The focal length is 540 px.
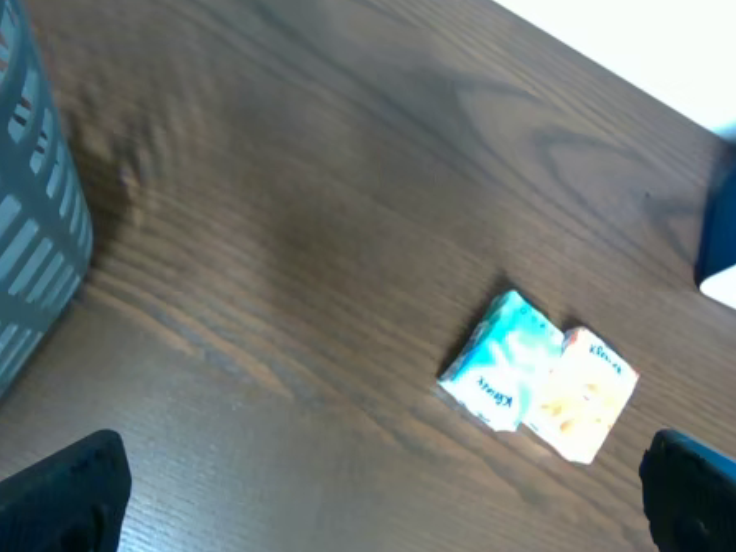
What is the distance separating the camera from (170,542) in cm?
29.4

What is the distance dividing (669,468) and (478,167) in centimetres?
33.4

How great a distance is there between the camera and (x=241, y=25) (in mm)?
376

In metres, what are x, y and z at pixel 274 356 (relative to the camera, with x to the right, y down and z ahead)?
(-0.057, 0.049, 0.330)

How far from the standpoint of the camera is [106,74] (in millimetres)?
345

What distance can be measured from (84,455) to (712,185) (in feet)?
1.660

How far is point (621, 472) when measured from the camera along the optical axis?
0.366 metres

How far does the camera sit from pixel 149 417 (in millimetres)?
306

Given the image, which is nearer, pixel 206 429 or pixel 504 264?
pixel 206 429

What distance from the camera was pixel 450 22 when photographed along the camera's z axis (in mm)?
420

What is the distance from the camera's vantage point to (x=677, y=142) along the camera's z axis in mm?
448

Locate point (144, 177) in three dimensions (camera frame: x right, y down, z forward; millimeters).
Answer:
(-140, -62, 336)

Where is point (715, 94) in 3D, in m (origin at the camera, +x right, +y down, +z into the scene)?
(0.287, -0.150, 0.430)

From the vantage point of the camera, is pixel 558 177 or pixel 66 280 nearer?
pixel 66 280

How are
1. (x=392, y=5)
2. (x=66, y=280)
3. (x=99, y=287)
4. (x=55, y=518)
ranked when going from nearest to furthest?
(x=55, y=518) → (x=66, y=280) → (x=99, y=287) → (x=392, y=5)

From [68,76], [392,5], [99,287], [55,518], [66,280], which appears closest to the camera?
[55,518]

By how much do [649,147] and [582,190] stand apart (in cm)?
8.4

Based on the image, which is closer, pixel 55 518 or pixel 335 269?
pixel 55 518

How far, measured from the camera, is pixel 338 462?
0.324 meters

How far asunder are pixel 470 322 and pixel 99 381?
231 mm

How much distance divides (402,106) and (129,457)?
29.0 cm

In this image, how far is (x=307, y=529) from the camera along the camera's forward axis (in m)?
0.311

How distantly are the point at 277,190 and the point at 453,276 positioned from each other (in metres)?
0.133
